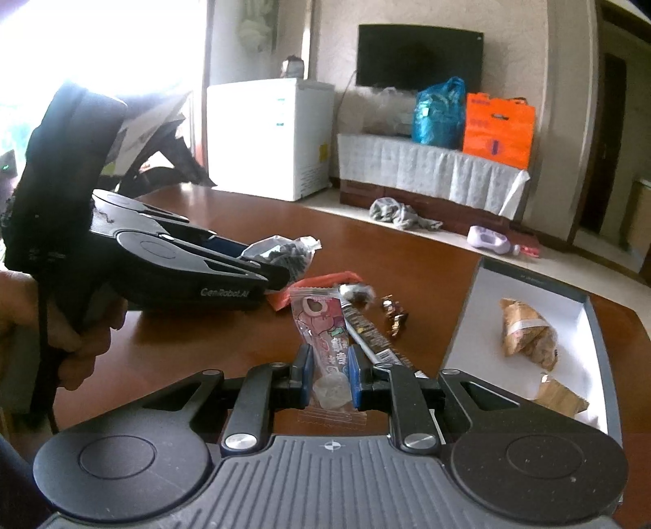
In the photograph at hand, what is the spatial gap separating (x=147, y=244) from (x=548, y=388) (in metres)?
0.277

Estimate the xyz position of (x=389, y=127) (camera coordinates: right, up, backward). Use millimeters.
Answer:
(400, 1004, -1818)

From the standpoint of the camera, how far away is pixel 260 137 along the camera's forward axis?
1.774 m

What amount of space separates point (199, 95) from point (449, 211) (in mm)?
1902

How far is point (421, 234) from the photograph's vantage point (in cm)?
159.7

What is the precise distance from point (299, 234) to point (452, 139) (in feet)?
4.835

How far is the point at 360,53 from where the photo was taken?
1.673 m

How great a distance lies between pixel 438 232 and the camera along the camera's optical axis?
1675mm

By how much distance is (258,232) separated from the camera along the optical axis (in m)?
0.475

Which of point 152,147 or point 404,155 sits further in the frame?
point 404,155

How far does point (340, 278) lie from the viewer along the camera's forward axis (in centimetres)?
35.6

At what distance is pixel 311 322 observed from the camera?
0.436 ft

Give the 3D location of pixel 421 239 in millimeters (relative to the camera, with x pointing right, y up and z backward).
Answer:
(152, 64, -481)

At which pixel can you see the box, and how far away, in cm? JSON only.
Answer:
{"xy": [484, 321], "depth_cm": 28.6}

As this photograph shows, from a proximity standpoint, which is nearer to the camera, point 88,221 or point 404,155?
point 88,221

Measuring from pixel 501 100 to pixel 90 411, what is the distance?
179.5cm

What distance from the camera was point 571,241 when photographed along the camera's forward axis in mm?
1546

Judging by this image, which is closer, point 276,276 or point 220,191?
point 276,276
